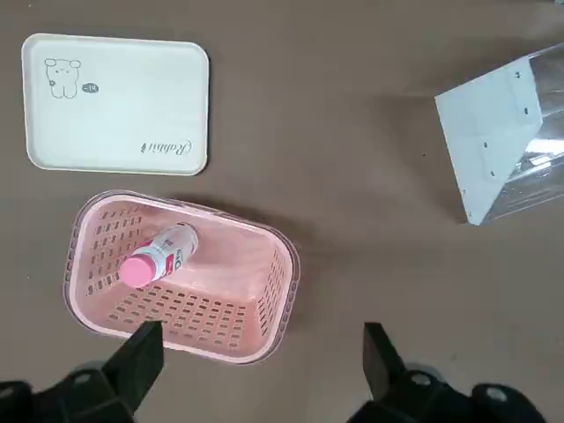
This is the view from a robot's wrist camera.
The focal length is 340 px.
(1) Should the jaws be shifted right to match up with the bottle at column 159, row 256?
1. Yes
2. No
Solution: 2
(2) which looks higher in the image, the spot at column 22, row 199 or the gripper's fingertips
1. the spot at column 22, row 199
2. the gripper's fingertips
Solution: 1
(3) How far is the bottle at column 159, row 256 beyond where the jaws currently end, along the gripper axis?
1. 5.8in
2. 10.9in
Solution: 2
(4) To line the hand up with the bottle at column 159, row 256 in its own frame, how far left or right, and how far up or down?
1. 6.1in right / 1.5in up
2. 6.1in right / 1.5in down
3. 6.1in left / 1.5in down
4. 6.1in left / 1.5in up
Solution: 3
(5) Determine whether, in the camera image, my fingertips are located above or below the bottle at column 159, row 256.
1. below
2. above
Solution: 1
